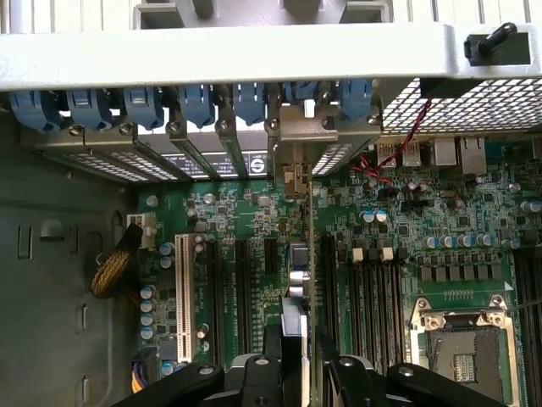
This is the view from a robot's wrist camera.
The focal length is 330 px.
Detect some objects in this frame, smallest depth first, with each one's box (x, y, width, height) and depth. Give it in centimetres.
blue plastic clip: [9, 91, 52, 43], 12.2 cm
blue plastic clip: [67, 89, 46, 42], 12.3 cm
blue plastic clip: [124, 87, 40, 44], 12.3 cm
blue plastic clip: [179, 85, 36, 43], 12.3 cm
blue plastic clip: [338, 79, 34, 42], 12.4 cm
blue plastic clip: [233, 82, 32, 43], 12.5 cm
blue plastic clip: [284, 81, 34, 22], 12.7 cm
blue capacitor: [161, 361, 16, 15], 22.7 cm
white PCI slot: [174, 234, 22, 129], 23.1 cm
black memory slot: [235, 240, 17, 114], 23.4 cm
red wire: [351, 99, 81, 87], 23.6 cm
black memory slot: [373, 263, 17, 111], 23.6 cm
black memory slot: [390, 263, 15, 102], 23.7 cm
black memory slot: [320, 235, 20, 113], 23.8 cm
black memory slot: [362, 264, 16, 102], 23.9 cm
black memory slot: [207, 242, 17, 123], 23.9 cm
black memory slot: [349, 265, 14, 91], 23.9 cm
black memory slot: [514, 250, 28, 157], 24.2 cm

